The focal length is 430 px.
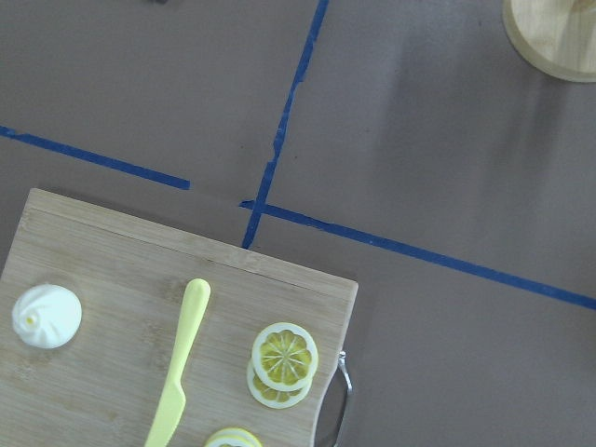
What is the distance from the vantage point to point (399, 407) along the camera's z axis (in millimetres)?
392

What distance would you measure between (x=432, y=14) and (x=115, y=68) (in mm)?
326

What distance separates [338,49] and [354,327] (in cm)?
27.1

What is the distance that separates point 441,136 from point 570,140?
4.68 inches

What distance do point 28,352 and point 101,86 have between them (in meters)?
0.270

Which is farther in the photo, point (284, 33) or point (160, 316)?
point (284, 33)

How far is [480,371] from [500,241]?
0.120 meters

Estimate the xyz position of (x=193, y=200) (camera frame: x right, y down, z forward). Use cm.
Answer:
(-10.4, -2.1, 42.4)

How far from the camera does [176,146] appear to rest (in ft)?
1.414

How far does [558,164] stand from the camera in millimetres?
403

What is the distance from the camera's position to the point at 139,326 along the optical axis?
0.399m

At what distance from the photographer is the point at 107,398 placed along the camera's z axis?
15.47 inches

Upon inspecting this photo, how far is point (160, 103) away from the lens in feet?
1.432

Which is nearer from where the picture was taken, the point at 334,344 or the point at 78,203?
the point at 334,344

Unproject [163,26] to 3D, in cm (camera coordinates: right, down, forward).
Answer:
(-14.0, -20.2, 44.4)

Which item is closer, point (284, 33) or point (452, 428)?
point (452, 428)

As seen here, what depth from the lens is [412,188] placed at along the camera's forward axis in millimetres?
410

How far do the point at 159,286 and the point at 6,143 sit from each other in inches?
8.95

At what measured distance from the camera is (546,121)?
40.7 centimetres

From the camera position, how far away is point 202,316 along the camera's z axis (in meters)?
0.393

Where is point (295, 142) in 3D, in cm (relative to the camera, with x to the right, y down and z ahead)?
(-0.3, -7.8, 42.2)
